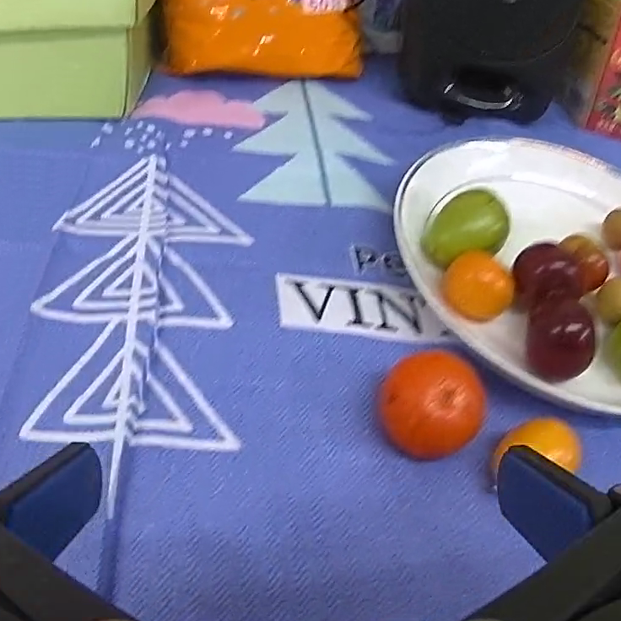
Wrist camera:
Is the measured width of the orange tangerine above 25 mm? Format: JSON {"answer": true}
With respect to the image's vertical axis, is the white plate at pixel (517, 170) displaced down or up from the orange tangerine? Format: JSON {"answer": "up"}
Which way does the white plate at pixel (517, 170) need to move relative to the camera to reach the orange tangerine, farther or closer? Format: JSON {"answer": "closer"}
